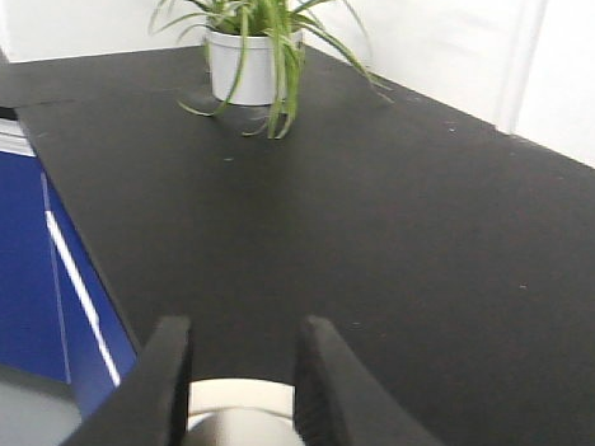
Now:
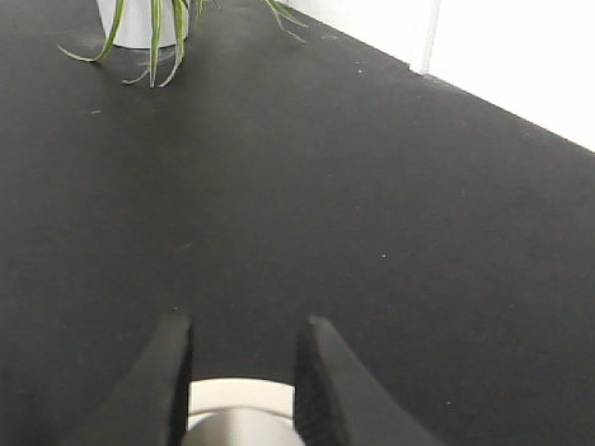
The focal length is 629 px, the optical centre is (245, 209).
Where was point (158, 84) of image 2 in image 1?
[274, 136]
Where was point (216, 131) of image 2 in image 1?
[341, 178]
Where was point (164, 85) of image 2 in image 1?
[280, 137]
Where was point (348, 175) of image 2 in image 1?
[472, 219]
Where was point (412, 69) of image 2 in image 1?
[498, 129]
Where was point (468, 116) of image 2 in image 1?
[562, 172]
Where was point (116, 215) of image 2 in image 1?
[279, 246]
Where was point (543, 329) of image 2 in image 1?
out of view
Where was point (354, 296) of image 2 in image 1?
[510, 319]
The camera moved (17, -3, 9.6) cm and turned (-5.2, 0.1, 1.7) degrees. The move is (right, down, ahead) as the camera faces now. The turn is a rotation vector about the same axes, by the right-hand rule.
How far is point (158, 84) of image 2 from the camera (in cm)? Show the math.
Match in image 1: (274, 136)
Lens distortion: small
Corrected for the turn = (274, 136) rotated by (5.2, -0.1, -1.7) degrees = (270, 77)
Parallax in x = 270 - 158 = 112 px
Pixels from centre = 270 - 245 = 25 px
Depth = (focal length · move right - pixels from centre · move ahead) / parallax = (629 · 17 - 25 · 9.6) / 112 = (10693 - 240) / 112 = 10453 / 112 = 93.3 cm
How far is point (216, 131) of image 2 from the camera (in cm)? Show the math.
Match in image 1: (341, 178)
Lens distortion: small
Corrected for the turn = (341, 178) rotated by (5.2, -0.1, -1.7) degrees = (339, 118)
Parallax in x = 339 - 216 = 123 px
Pixels from centre = 339 - 245 = 94 px
Depth = (focal length · move right - pixels from centre · move ahead) / parallax = (629 · 17 - 94 · 9.6) / 123 = (10693 - 902.4) / 123 = 9790.6 / 123 = 79.6 cm
